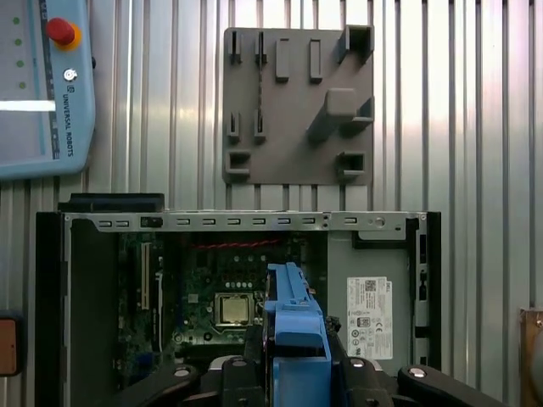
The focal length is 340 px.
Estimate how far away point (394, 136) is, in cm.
47.6
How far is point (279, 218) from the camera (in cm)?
29.6
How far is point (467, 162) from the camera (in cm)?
47.8
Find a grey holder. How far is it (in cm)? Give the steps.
Position in the image: (299, 95)
Opposite edges: (298, 30), (298, 183)
Span in pixels = 183 - 30 = 153 px
Physical span ≈ 21.4 cm
Distance from the camera = focal length · physical span / span in pixels = 340 · 21.4 / 153 = 47.6 cm
